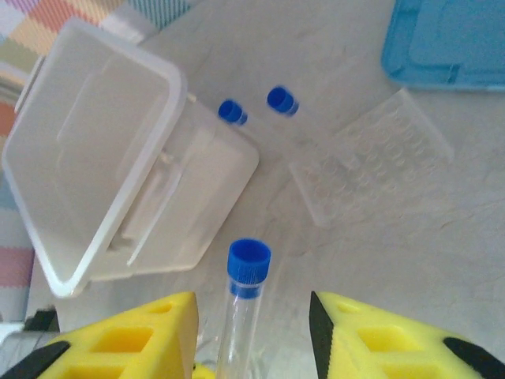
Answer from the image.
If the blue cap located at column 281, row 100 got shoved toward the blue lid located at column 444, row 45, would it move to the right from the camera's view?
yes
Someone says the blue cap located at column 281, row 100 is nearer to the camera than the blue lid. Are they right?
yes
In a depth map from this camera where larger values mean farther, would the blue lid have a larger value than the blue cap located at column 281, row 100?
yes
Which way would a fan aimed from the blue lid at the blue cap located at column 281, row 100 push the air, left or right as seen by the camera?
left
